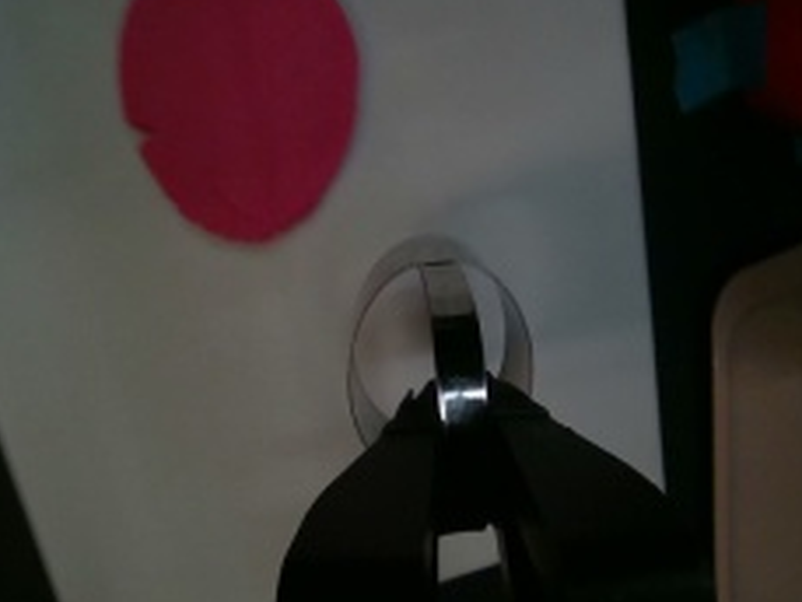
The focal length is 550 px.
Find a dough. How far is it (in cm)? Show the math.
Position in the image: (239, 82)
Edges: (120, 89), (355, 89)
Apparent span = 355 − 120 = 235 px
True span ≈ 7.8 cm
Distance = focal length × true span / apparent span = 550 × 7.8 / 235 = 18.3 cm
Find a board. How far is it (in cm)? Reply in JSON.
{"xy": [509, 106], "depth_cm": 19.8}
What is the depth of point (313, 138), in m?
0.19
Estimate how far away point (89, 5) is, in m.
0.18
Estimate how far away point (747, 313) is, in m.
0.22
